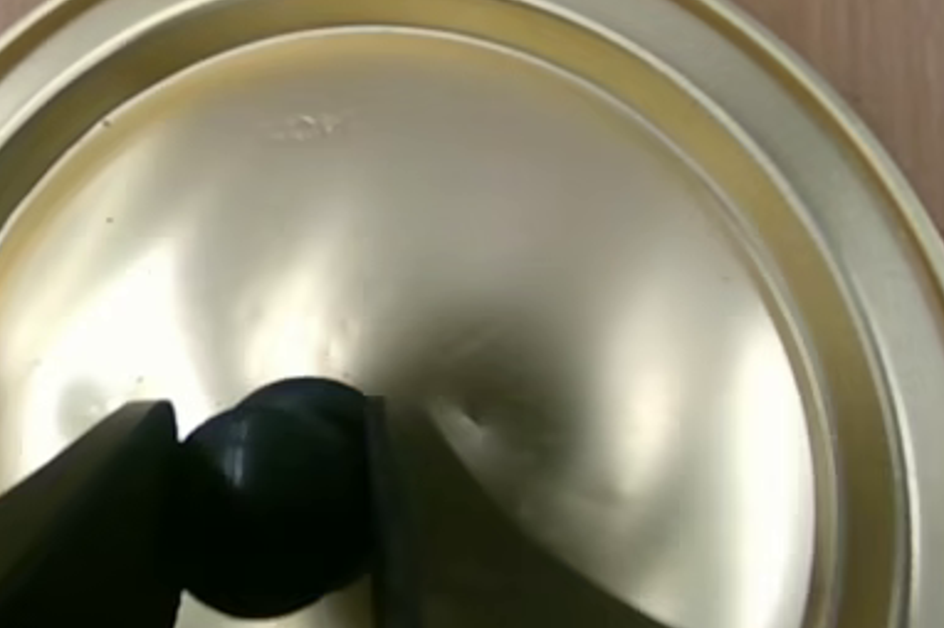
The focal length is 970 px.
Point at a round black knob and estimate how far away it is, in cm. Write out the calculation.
Position in the image: (273, 505)
Edges: (262, 386), (282, 615)
Span in the image = √((282 - 262)² + (615 - 386)²) = 230 px
Actual span ≈ 2.7 cm
Depth = focal length · actual span / span in the image = 970 · 2.7 / 230 = 11.4 cm
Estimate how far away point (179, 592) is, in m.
0.119
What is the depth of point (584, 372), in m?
0.132
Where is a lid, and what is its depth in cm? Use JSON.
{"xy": [438, 248], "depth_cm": 13.9}
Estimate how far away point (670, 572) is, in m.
0.125
